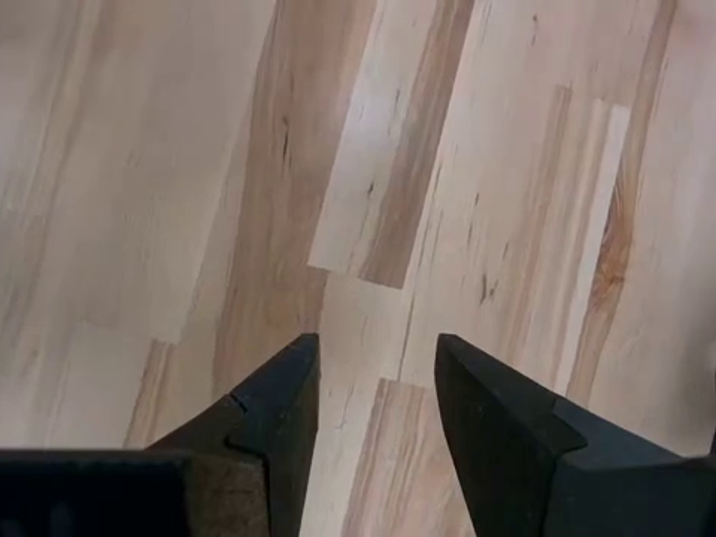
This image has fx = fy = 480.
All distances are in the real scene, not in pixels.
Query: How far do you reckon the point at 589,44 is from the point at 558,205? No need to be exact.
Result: 3 inches
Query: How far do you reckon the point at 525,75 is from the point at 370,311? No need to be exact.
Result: 5 inches
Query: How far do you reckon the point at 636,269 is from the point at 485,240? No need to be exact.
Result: 3 inches
